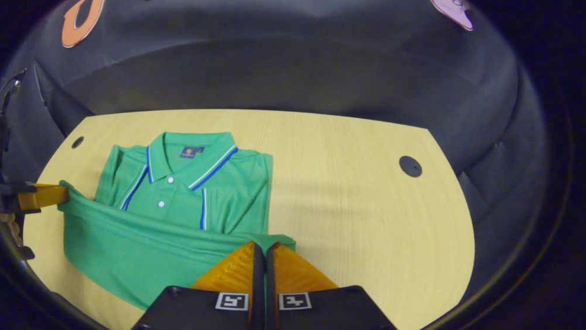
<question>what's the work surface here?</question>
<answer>light wood-look tabletop</answer>
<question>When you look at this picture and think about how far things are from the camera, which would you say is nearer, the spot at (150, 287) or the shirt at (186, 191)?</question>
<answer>spot at (150, 287)</answer>
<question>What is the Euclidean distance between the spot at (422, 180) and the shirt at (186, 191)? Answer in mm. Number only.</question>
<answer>404</answer>
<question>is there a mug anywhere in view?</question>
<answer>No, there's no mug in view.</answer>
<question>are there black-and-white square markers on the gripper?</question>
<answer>yes, one on each jaw</answer>
